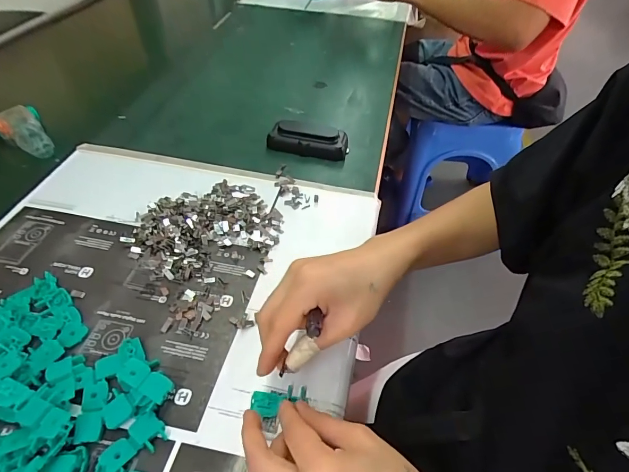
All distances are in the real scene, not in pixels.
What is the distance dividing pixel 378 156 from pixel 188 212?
26.5 cm

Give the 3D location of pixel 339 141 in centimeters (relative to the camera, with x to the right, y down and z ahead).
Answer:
(3.5, -12.8, 50.6)

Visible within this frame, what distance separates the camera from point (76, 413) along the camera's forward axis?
11.83 inches

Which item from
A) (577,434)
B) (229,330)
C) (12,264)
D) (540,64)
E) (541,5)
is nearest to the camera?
(577,434)

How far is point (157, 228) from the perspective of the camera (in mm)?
411

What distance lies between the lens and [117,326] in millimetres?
349

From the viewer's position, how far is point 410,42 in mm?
1118

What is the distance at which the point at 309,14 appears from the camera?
0.874 m

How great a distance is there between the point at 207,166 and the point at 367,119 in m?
0.280

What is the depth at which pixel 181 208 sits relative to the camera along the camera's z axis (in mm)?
436

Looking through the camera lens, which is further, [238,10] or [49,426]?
[238,10]

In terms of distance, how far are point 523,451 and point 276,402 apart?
0.592ft

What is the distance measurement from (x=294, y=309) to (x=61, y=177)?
1.347 ft

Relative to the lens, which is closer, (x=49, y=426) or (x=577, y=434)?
(x=577, y=434)

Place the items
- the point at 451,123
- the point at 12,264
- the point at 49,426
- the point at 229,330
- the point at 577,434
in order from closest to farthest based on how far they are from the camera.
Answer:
the point at 577,434
the point at 49,426
the point at 229,330
the point at 12,264
the point at 451,123

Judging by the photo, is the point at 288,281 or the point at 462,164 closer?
the point at 288,281

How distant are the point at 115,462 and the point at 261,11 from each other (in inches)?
35.68

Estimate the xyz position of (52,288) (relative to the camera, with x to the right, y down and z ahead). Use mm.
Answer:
(-244, 50, 366)

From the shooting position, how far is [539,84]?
90.4cm

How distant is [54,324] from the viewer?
341 millimetres

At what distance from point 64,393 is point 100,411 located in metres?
0.032

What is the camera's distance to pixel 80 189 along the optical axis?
508 millimetres

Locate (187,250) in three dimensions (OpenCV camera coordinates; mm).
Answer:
(-132, 15, 399)
